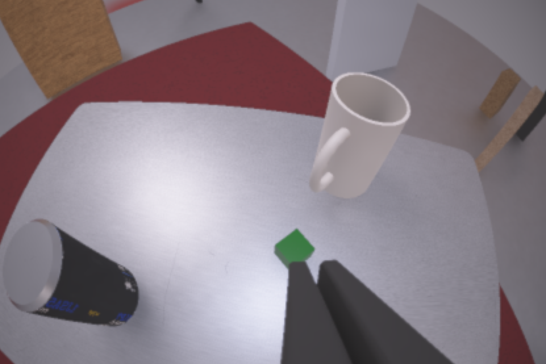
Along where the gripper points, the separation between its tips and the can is 32 millimetres.
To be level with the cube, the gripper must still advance 122 millimetres.
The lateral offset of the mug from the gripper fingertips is 63 millimetres to the right.
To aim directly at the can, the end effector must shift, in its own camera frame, down.
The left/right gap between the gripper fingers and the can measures 135 millimetres to the left.
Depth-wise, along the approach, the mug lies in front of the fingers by 119 millimetres.
